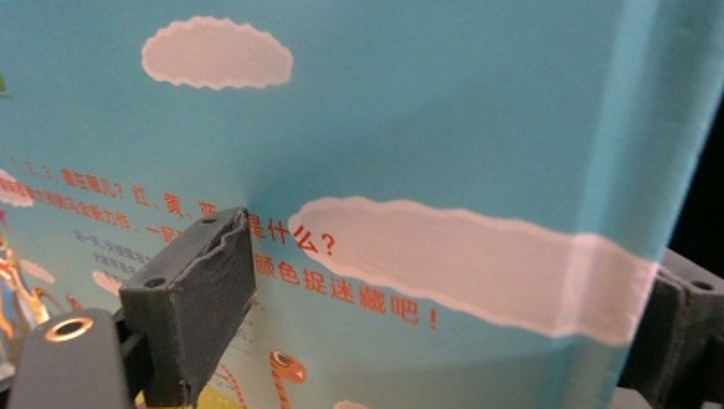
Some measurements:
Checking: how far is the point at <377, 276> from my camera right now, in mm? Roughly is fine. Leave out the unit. 80
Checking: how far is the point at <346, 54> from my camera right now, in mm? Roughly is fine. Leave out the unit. 66
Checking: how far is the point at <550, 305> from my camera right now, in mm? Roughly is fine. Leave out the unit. 65
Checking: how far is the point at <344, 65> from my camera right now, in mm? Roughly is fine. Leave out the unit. 66
